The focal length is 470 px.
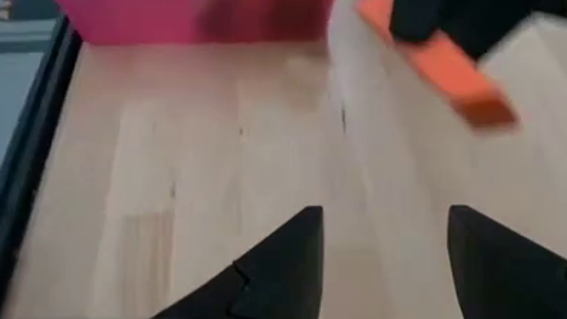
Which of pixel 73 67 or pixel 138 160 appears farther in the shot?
pixel 73 67

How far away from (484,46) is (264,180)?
246 mm

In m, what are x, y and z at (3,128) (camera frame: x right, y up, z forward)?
(-0.766, 0.089, 1.397)

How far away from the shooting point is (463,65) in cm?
13.1

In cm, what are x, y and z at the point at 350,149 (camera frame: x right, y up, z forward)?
(5.6, 0.8, 38.1)

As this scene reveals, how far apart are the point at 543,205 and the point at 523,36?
229mm

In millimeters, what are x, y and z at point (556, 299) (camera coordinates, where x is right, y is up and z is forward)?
(38, -20, 60)

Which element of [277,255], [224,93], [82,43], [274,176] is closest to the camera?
[277,255]

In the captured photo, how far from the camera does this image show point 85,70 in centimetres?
44.4

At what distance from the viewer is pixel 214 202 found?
13.84 inches

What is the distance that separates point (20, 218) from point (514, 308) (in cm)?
35.1

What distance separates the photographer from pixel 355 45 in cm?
46.9

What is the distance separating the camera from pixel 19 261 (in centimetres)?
32.7

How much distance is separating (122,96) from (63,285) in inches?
6.75

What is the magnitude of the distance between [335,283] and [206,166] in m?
0.136

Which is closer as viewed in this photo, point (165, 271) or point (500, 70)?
point (165, 271)

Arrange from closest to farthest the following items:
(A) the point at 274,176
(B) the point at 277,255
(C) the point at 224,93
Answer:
(B) the point at 277,255 → (A) the point at 274,176 → (C) the point at 224,93

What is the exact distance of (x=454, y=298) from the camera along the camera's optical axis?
29.9cm

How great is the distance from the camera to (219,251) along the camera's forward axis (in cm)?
32.6

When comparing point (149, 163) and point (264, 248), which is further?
point (149, 163)

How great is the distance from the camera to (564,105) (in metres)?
0.413

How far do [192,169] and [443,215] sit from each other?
19.5 cm

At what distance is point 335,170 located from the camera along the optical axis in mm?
368
